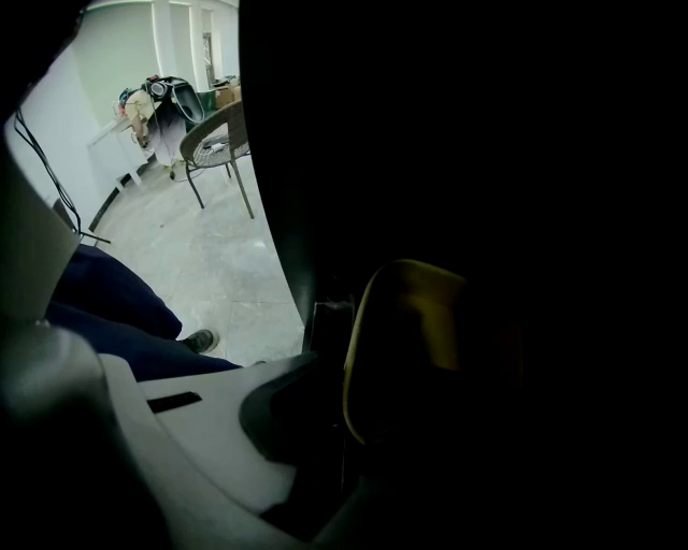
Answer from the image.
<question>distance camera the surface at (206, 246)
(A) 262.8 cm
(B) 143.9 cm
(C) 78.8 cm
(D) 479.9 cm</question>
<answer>(C)</answer>
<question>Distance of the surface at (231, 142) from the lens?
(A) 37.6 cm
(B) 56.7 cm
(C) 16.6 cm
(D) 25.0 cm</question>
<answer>(B)</answer>
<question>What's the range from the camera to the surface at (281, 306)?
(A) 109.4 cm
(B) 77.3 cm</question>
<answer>(B)</answer>
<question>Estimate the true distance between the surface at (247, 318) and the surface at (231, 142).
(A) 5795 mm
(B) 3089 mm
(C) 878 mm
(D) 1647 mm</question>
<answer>(C)</answer>
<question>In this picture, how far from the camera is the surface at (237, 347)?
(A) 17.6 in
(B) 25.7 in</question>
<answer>(B)</answer>
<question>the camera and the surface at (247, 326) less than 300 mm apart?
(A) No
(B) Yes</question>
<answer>(A)</answer>
